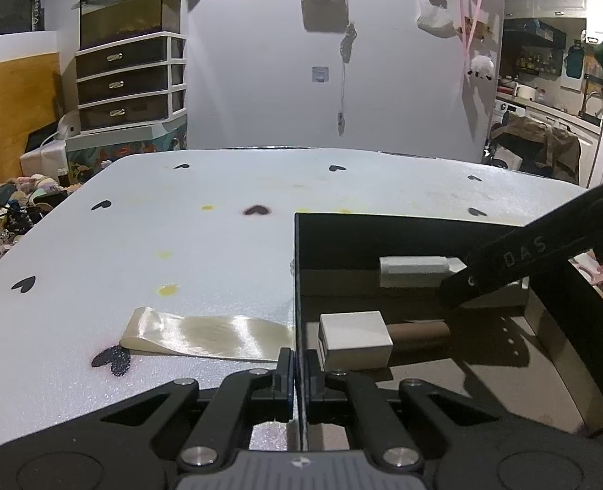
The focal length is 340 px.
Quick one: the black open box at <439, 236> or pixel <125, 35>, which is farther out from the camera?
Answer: pixel <125, 35>
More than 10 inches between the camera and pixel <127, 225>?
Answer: yes
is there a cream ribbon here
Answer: yes
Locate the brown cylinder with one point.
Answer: <421, 331>
